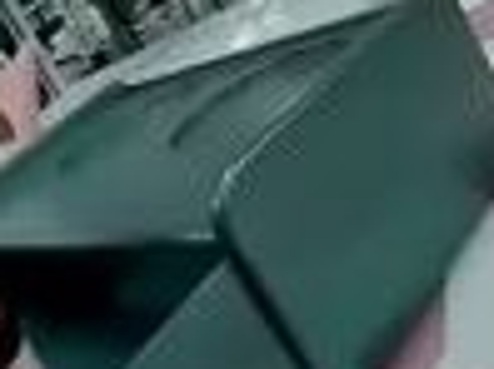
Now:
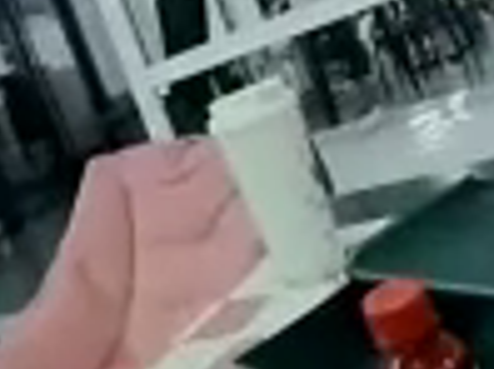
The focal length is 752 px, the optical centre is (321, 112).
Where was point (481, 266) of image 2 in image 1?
[65, 205]
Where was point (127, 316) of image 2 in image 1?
out of view
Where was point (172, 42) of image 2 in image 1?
out of view
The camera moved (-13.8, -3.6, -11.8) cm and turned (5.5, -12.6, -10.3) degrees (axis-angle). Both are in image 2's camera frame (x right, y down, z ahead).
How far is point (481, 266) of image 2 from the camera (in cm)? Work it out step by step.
Match in image 1: (65, 205)
Lens distortion: too large to triangulate
Depth ≈ 42.7 cm
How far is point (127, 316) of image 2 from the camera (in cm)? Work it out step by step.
Match in image 1: out of view, so can't triangulate
Depth ≈ 168.6 cm
